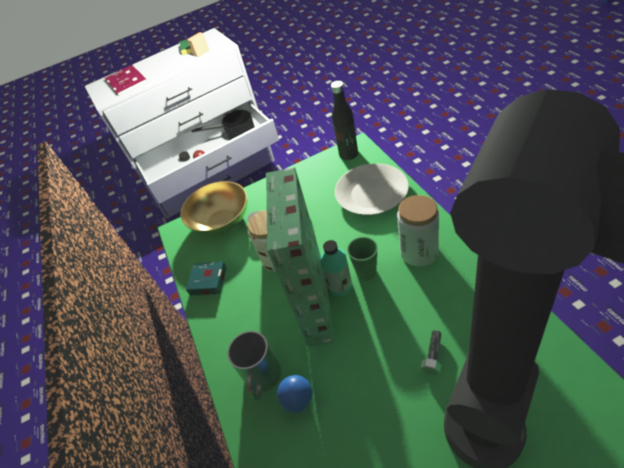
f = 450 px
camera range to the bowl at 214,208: 128.4 cm
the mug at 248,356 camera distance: 92.6 cm
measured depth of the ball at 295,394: 81.8 cm
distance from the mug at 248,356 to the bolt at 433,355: 36.9 cm
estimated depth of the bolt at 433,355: 85.8 cm
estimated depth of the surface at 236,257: 115.2 cm
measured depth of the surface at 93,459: 57.7 cm
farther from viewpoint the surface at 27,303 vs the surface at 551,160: the surface at 27,303
